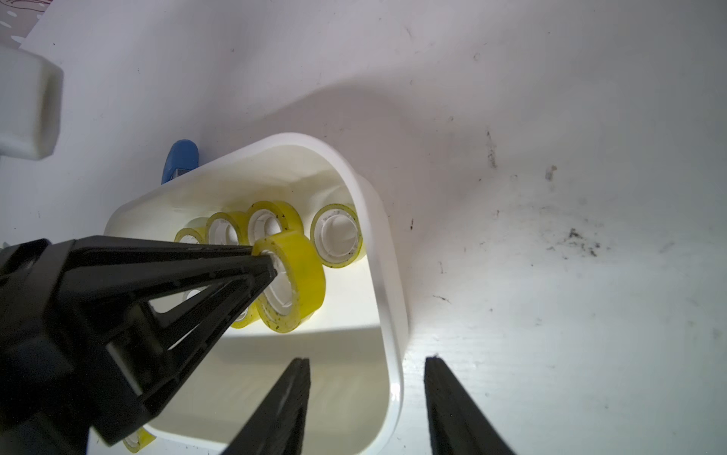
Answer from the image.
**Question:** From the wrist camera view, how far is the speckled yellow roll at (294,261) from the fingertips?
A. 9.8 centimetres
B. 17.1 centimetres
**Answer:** A

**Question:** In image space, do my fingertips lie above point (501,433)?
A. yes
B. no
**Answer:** A

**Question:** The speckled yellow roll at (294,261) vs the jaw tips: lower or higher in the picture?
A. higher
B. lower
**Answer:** A

